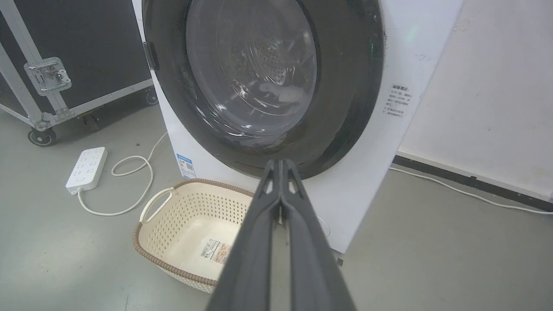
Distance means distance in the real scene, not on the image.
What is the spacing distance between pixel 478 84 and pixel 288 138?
701 mm

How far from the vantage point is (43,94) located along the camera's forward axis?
775mm

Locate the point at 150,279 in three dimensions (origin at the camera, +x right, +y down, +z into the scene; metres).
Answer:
(-0.317, 0.325, 0.532)

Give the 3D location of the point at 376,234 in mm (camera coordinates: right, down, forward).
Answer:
(324, 256, 657)

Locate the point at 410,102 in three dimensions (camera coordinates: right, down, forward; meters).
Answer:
(0.197, -0.074, 0.300)

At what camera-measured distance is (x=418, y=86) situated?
11.24 inches

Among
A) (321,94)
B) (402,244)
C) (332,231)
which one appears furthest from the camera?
(402,244)

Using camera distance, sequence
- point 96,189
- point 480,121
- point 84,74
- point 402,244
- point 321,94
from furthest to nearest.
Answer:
point 84,74 → point 96,189 → point 480,121 → point 402,244 → point 321,94

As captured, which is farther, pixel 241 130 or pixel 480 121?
pixel 480 121

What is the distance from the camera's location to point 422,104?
753 mm

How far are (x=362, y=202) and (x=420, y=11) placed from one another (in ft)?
1.11

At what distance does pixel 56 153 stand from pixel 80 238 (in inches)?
22.52

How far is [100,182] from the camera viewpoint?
79.2cm

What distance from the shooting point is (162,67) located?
47.9cm

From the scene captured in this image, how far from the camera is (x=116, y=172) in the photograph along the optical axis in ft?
2.74

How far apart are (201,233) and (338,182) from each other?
0.44m

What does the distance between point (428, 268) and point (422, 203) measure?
255mm

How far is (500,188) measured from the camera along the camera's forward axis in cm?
75.6

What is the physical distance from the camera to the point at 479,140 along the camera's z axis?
721 millimetres

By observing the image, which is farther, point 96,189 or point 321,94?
point 96,189

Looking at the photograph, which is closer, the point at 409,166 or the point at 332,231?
the point at 332,231

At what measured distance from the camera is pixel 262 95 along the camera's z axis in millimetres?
459

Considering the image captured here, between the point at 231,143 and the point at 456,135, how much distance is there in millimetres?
812
